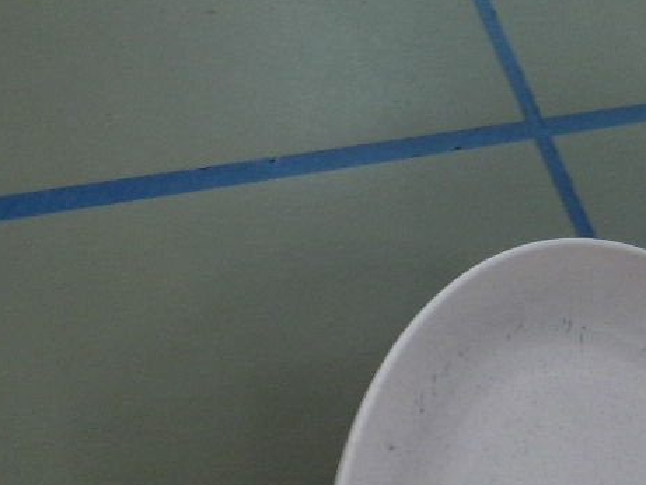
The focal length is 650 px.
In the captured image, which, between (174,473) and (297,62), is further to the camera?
(297,62)

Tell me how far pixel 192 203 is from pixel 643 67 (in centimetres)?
25.4

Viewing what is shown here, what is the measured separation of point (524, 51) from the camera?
336 mm

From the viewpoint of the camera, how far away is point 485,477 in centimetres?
21.3

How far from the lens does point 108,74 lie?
10.37 inches

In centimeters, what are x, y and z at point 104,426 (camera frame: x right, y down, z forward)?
(-7.4, 6.2, 21.4)

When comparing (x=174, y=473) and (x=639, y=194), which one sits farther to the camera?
(x=639, y=194)

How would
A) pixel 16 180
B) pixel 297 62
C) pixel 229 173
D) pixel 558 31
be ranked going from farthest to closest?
pixel 558 31 → pixel 297 62 → pixel 229 173 → pixel 16 180

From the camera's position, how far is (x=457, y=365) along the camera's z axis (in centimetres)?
21.1

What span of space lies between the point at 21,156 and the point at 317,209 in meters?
0.12

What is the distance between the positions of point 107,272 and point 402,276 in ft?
0.38

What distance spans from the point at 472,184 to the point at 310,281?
0.09 metres

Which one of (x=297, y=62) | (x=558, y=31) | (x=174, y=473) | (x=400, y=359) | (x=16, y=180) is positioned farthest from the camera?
(x=558, y=31)

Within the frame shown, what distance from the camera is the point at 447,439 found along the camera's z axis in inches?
8.23

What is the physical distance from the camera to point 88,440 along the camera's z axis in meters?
0.21

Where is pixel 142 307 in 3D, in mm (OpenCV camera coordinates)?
(-66, 24, 232)

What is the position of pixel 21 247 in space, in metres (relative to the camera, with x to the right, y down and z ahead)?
(-0.108, 0.002, 0.227)

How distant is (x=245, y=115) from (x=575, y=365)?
16.1 centimetres

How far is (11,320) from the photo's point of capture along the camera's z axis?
21.7 centimetres

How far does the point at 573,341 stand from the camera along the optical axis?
235 millimetres

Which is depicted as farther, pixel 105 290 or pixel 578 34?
pixel 578 34

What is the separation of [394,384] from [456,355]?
1.19 inches

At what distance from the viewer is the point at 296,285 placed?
25.2 cm
